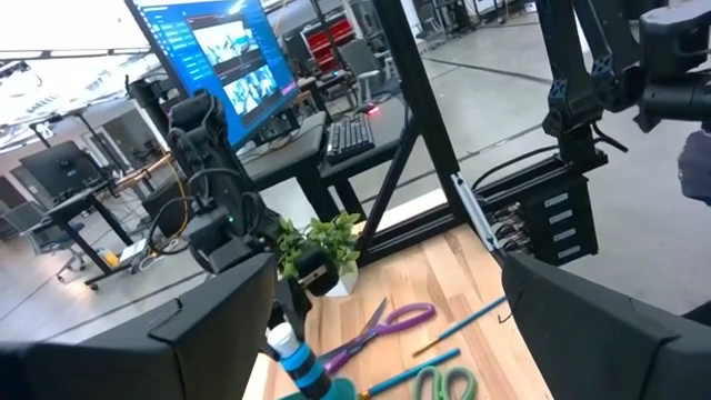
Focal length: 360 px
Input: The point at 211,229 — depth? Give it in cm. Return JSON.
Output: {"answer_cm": 45.0}
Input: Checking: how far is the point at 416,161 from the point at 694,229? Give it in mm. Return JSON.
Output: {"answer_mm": 1942}
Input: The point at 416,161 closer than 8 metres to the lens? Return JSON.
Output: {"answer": true}
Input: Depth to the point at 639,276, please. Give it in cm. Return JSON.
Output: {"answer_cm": 134.3}
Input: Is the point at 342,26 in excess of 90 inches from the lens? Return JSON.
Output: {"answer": true}
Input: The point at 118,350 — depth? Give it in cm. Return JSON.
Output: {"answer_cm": 4.7}
